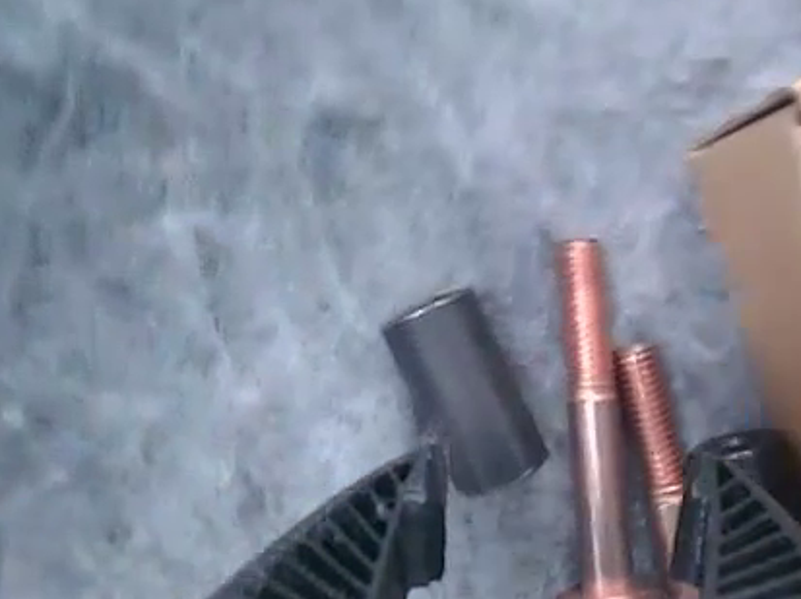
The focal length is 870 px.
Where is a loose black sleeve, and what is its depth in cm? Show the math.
Position in the image: (464, 390)
Edge pixels: (425, 302), (502, 486)
Size in pixels = √((502 - 425)² + (486 - 302)²) = 199 px
Real size ≈ 3.5 cm
Distance = focal length × real size / size in pixels = 870 × 3.5 / 199 = 15.3 cm
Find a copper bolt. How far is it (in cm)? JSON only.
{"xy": [588, 450], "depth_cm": 16.3}
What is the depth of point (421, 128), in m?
0.17
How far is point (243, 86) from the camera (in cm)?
15.9
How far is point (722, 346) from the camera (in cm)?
17.6
